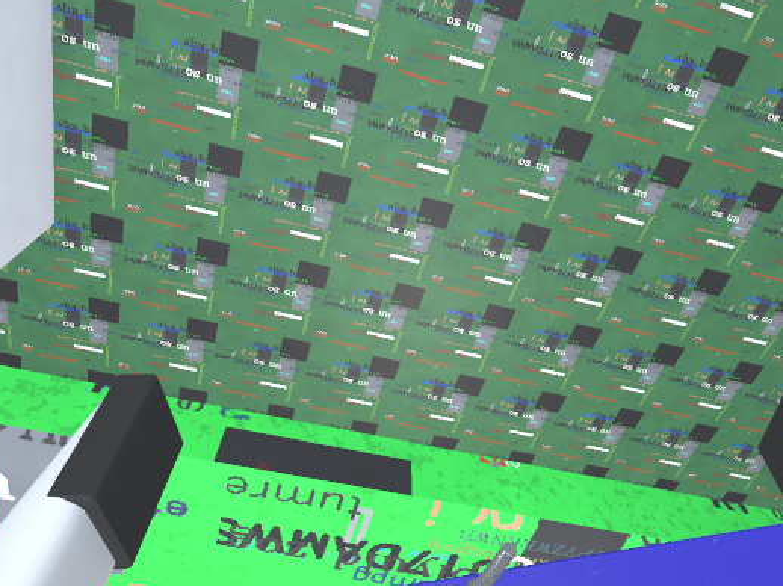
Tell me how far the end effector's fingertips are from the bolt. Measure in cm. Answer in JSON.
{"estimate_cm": 17.1}
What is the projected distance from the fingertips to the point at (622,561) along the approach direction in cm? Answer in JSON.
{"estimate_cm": 6.3}
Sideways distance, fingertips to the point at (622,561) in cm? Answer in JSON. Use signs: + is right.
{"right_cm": 7.1}
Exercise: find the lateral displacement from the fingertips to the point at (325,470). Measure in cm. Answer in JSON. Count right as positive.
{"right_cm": -4.4}
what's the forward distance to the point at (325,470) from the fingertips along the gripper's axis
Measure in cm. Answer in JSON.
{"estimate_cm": 7.0}
